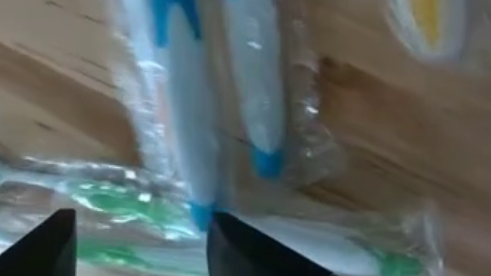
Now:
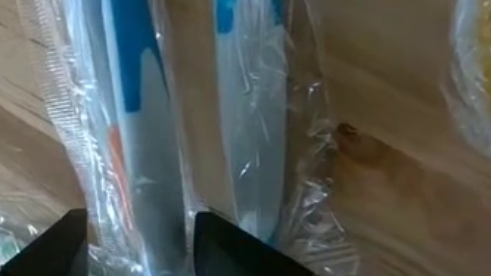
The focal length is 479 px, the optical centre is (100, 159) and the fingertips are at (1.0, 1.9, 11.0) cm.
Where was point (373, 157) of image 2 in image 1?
[349, 80]
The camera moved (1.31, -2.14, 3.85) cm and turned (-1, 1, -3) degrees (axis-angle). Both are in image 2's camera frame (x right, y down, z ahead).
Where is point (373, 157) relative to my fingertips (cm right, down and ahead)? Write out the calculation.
In image 1: (349, 80)
Lens distortion: small
With the camera's turn undone = (349, 80) rotated by (1, -1, 3) degrees = (343, 85)
Disparity in y = 85 - 157 = -72 px
Pixels from centre = 85 - 159 = -74 px
Depth = (focal length · move down - pixels from centre · move ahead) / disparity = (479 · (-2.14) - (-74) · 3.85) / (-72) = (-1025.06 - (-284.9)) / (-72) = -740.16 / (-72) = 10.3 cm
Right of the camera = (x - centre x) · depth / focal length = (373 - 100) · 10.3 / 479 = 5.9 cm
Down from the camera = (y - centre y) · depth / focal length = (157 - 159) · 10.3 / 479 = 0.0 cm
From the fingertips = (right, down, depth) - fingertips = (5.9, 0.0, 10.3) - (1.0, 1.9, 11.0) = (4.9, -1.9, -0.7) cm
If I closed now, would that point be between the fingertips? no
